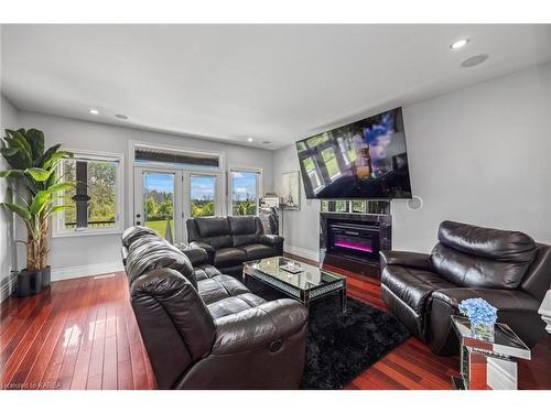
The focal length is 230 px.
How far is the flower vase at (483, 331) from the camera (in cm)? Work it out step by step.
Edges: (471, 332), (494, 332)
True size ~ 13.6 cm
Size in pixels = 494 - 471 = 23 px
Distance = focal length * true size / size in pixels = 230 * 13.6 / 23 = 136.0 cm
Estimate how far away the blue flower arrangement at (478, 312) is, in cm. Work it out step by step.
Edges: (458, 307), (497, 311)
True size ~ 23.4 cm
Size in pixels = sqrt((497 - 458)**2 + (311 - 307)**2) = 39 px
Distance = focal length * true size / size in pixels = 230 * 23.4 / 39 = 138.0 cm
